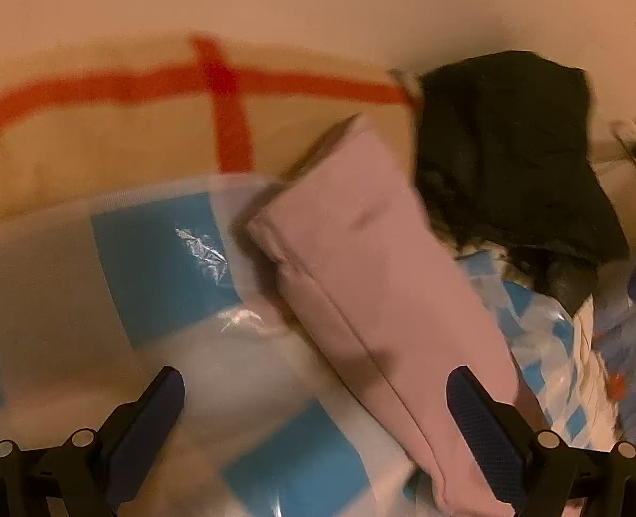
Operator: Looking at this photo, what's the depth of the spot at pixel (119,382) in centimeters? Round it. Say it as you would aloud.
Robot: ten centimetres
Operator: Looking at this photo, what's the depth of the sheet at (156,256) in centimeters? Round it. Say it as you would aloud.
Robot: twelve centimetres
Operator: Looking at this photo, what's the depth of the black garment at (512,155) in centimeters? Round it. Say it as you would aloud.
Robot: thirty centimetres
Operator: Looking at this photo, what's the depth of the spot at pixel (307,451) in centimeters? Round it. Say it as you would aloud.
Robot: twelve centimetres
Operator: Looking at this photo, what's the depth of the spot at pixel (305,397) in centimeters? Round it. Say it as you would aloud.
Robot: fourteen centimetres
